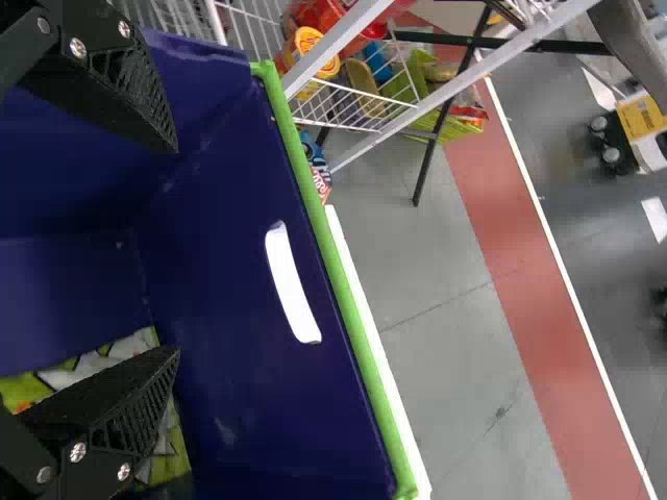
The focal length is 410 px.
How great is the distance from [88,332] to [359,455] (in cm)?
34.6

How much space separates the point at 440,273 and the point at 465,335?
0.761 ft

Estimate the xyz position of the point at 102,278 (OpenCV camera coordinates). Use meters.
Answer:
(-0.291, 0.038, 0.504)

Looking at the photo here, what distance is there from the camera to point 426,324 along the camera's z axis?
127.8 cm

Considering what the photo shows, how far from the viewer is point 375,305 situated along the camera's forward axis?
114.4cm

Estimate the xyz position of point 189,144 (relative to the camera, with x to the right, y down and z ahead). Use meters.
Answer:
(-0.146, -0.102, 0.402)

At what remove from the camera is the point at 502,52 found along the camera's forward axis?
0.516 metres

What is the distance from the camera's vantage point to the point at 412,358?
118.1 centimetres

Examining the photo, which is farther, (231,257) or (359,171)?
(359,171)

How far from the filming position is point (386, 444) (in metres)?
0.311

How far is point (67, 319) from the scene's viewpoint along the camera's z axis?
1.518 feet

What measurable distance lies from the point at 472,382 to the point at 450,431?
214 mm

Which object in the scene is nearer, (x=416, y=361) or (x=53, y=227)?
(x=53, y=227)

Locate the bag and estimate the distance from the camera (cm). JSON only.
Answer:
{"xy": [170, 463], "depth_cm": 47.4}

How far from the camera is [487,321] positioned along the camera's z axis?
1547 millimetres

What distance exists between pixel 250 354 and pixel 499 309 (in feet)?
4.725

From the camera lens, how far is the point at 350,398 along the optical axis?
0.327 meters

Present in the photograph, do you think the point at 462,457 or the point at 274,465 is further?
the point at 462,457
